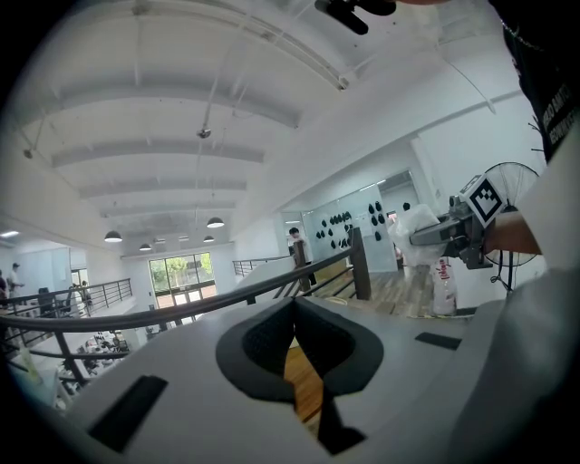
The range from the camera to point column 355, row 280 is 168.3 centimetres.
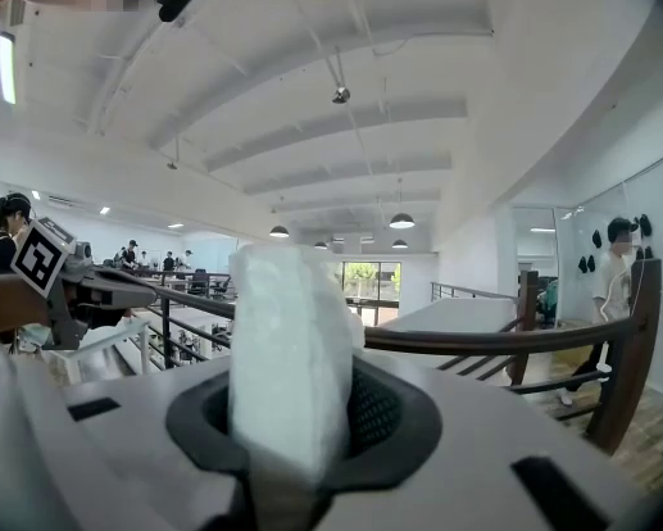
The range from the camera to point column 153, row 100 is 160.4 centimetres.
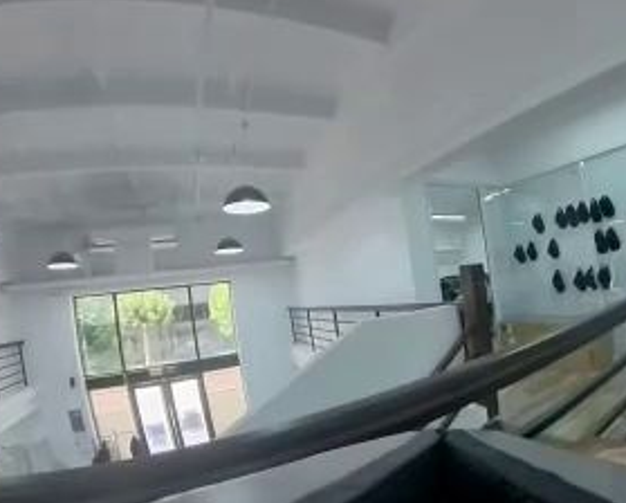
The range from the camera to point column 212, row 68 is 369.9 centimetres.
